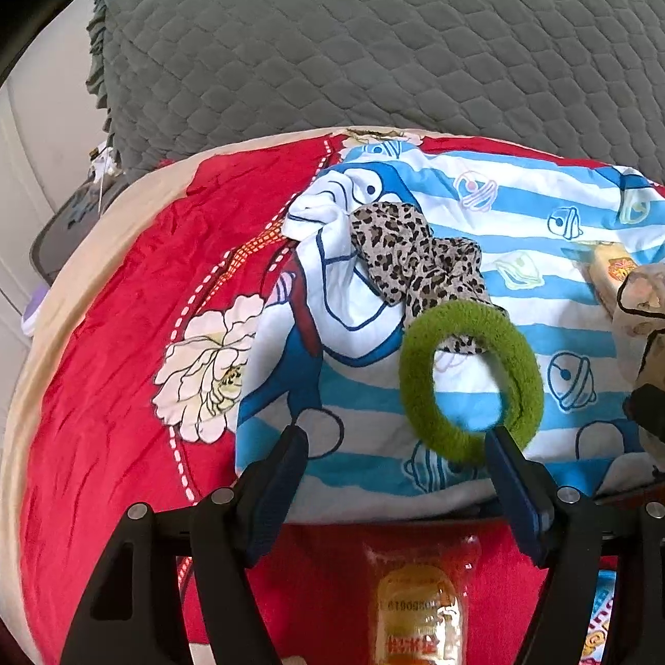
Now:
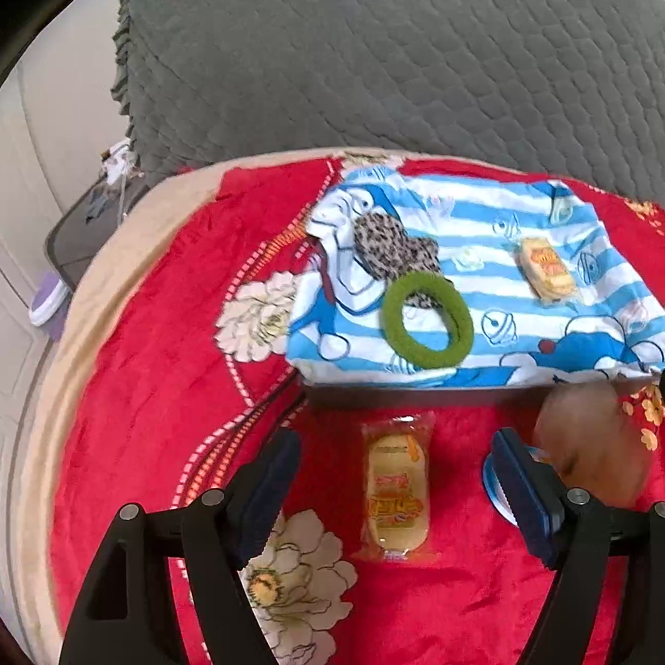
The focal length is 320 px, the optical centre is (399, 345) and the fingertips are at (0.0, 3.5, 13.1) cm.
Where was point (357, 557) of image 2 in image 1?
out of view
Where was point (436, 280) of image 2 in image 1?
[483, 309]
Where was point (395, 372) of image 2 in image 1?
[419, 483]
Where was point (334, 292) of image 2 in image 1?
[318, 332]
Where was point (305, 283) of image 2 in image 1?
[267, 322]
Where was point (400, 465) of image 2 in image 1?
[424, 620]
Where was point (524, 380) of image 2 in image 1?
[619, 483]
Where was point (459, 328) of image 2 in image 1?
[522, 393]
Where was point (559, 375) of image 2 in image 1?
[659, 465]
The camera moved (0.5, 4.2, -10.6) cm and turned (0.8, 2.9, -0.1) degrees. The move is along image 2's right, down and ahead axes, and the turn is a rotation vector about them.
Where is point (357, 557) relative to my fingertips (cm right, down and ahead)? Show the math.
In image 1: out of view, so can't triangulate
Depth ≈ 18.1 cm
Right of the camera ≈ -2.9 cm
Down from the camera ≈ 14.4 cm
From the fingertips = (right, down, depth) - fingertips = (-2.9, 14.4, 18.1) - (0.0, 3.5, 13.1) = (-2.9, 10.9, 5.0) cm
Is that point where the fingertips would close? no
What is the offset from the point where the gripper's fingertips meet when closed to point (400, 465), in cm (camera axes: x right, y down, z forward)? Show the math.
In image 1: (424, 620)
Lens distortion: too large to triangulate
Depth ≈ 20.2 cm
Right of the camera ≈ 0.1 cm
Down from the camera ≈ 7.9 cm
From the fingertips = (right, down, depth) - fingertips = (0.1, 7.9, 20.2) - (0.0, 3.5, 13.1) = (0.1, 4.4, 7.1) cm
Is that point where the fingertips would close? no
